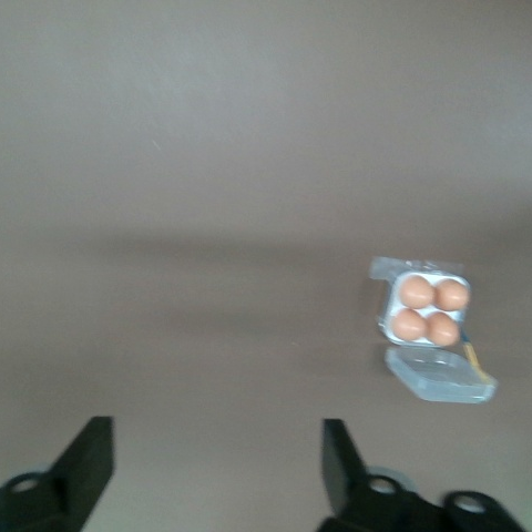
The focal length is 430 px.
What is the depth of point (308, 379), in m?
0.602
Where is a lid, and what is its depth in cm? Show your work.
Position in the image: (439, 376)
Endpoints: (392, 371), (495, 380)
Size in pixels = √((495 - 392)² + (380 - 371)²) = 103 px
Actual size ≈ 12.2 cm
Distance from the camera = focal length · actual size / size in pixels = 430 · 12.2 / 103 = 50.9 cm
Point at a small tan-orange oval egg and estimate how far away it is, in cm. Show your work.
Position in the image: (408, 324)
Endpoints: (397, 314), (420, 338)
Size in pixels = √((420 - 397)² + (338 - 314)²) = 33 px
Actual size ≈ 4.5 cm
Distance from the camera = focal length · actual size / size in pixels = 430 · 4.5 / 33 = 58.6 cm
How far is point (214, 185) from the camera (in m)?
0.510
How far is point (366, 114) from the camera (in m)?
0.509
